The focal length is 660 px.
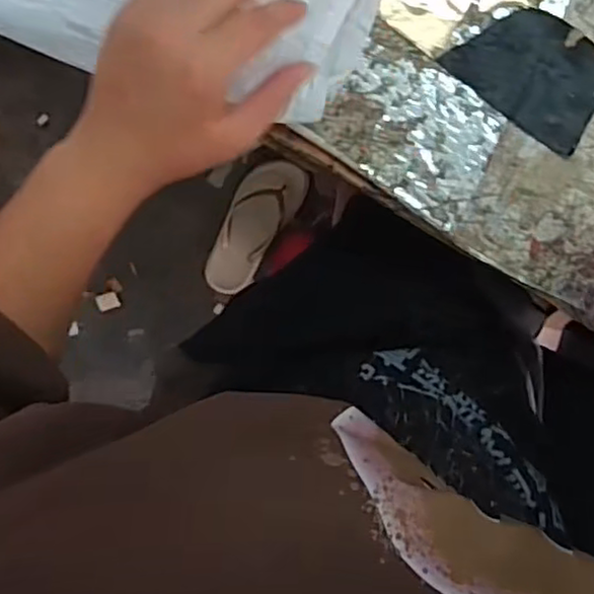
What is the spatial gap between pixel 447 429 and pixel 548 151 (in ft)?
0.695

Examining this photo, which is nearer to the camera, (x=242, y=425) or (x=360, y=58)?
(x=242, y=425)

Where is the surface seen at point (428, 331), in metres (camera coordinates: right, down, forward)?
(0.112, 0.029, 0.548)

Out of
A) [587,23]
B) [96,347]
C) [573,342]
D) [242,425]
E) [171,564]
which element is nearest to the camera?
[171,564]

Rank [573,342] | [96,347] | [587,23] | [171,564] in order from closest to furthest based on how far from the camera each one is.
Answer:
[171,564]
[587,23]
[573,342]
[96,347]

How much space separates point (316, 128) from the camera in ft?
1.515

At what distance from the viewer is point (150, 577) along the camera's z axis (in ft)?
0.779

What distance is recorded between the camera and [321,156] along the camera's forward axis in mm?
467

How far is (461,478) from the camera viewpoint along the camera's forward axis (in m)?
0.416

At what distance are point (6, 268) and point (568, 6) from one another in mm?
395

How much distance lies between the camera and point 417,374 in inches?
20.01

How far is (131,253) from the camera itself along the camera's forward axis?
1.243 metres

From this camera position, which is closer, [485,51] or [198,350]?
[485,51]

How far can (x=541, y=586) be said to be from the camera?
0.270 m

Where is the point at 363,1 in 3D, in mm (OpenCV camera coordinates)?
(46, -202, 443)

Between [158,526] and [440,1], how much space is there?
1.229 feet

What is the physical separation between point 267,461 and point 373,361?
23.5 cm

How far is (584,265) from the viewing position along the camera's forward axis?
1.516 ft

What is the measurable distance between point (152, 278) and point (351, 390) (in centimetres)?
81.3

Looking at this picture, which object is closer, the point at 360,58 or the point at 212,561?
the point at 212,561

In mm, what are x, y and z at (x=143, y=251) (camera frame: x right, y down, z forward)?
(-256, -82, 1239)

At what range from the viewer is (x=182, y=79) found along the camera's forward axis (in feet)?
1.134

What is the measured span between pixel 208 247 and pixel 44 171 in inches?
31.76
